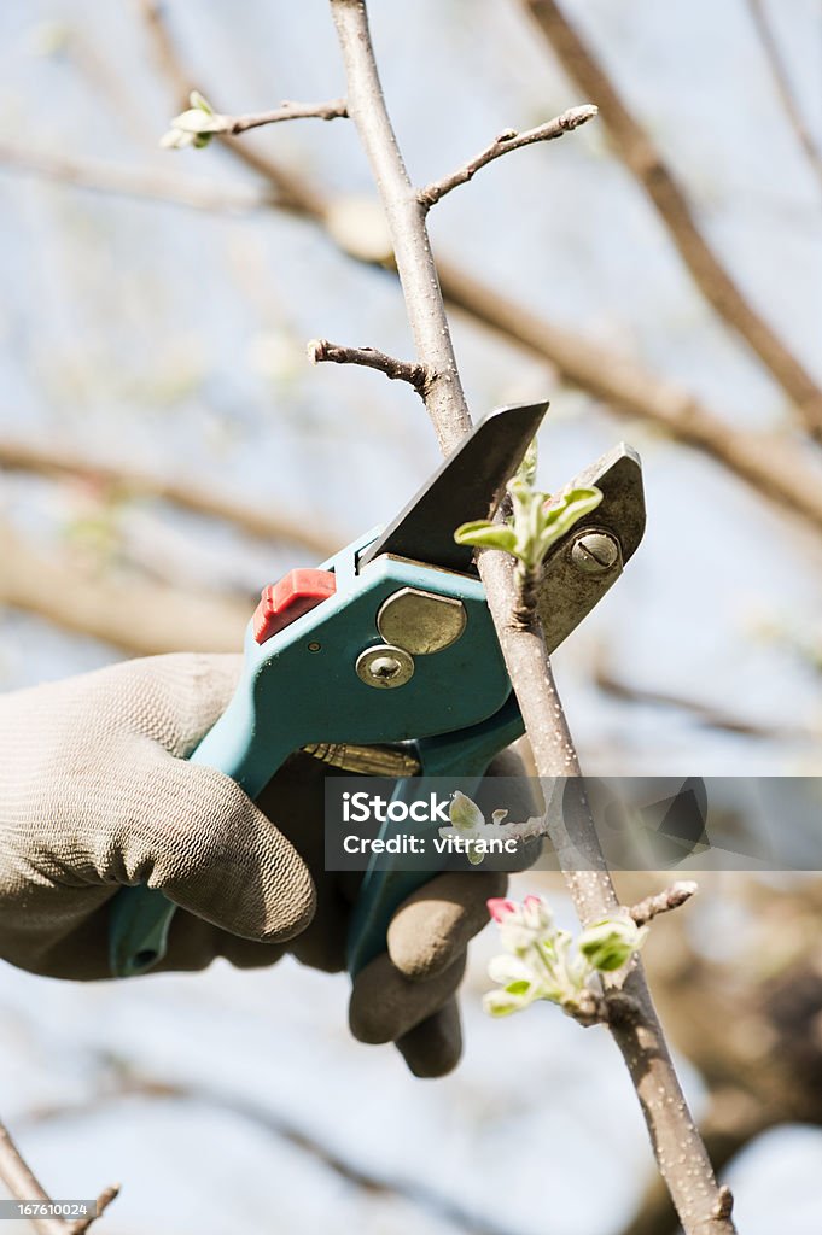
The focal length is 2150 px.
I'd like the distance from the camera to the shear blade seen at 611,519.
55.2 centimeters
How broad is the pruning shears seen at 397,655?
7.4 centimeters
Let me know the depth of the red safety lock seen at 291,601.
57.8 centimeters
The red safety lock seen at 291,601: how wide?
1.1 centimeters
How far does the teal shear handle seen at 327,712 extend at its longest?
14.4 centimeters
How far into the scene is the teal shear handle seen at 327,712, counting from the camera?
60.3 centimeters
